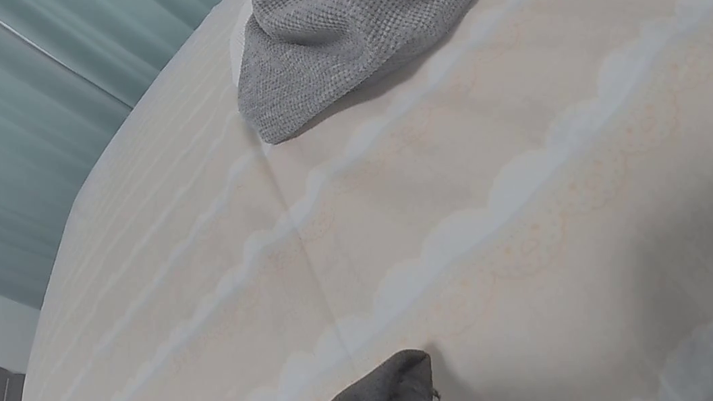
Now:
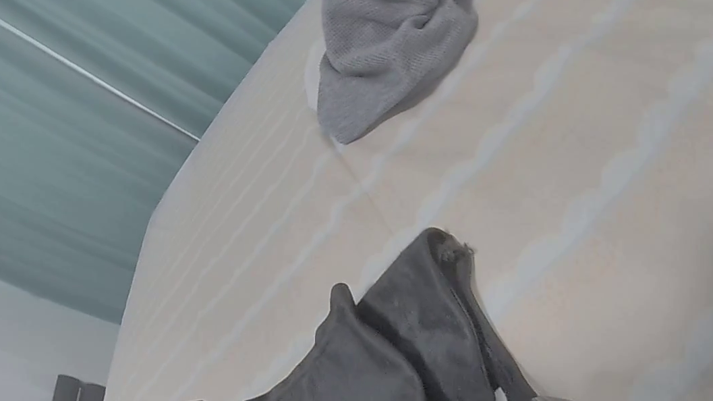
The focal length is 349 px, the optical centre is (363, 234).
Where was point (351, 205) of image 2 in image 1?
[271, 247]
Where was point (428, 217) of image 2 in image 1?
[397, 306]
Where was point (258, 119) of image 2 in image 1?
[183, 94]
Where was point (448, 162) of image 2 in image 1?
[437, 205]
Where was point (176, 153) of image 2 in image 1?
[107, 126]
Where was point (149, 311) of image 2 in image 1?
[57, 319]
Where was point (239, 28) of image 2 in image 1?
out of view
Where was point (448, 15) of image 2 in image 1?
out of view
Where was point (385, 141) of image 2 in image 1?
[330, 148]
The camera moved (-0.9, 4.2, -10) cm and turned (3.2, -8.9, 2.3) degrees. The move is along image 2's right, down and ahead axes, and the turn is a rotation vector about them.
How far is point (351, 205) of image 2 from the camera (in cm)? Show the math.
In image 1: (271, 247)
Lens distortion: small
Without the rotation = (271, 247) rotated by (-3.2, 8.9, -2.3) degrees = (328, 269)
Shift in y = 269 - 205 = 64 px
Pixels from centre = 269 - 234 = 35 px
Depth = (focal length * move down - pixels from centre * move ahead) / shift = (349 * 4.2 - 35 * (-10)) / 64 = (1465.8 - (-350)) / 64 = 1815.8 / 64 = 28.4 cm
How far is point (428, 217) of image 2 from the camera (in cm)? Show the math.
In image 1: (397, 306)
Lens distortion: small
Without the rotation = (397, 306) rotated by (-3.2, 8.9, -2.3) degrees = (457, 326)
Shift in y = 326 - 217 = 109 px
Pixels from centre = 326 - 234 = 92 px
Depth = (focal length * move down - pixels from centre * move ahead) / shift = (349 * 4.2 - 92 * (-10)) / 109 = (1465.8 - (-920)) / 109 = 2385.8 / 109 = 21.9 cm
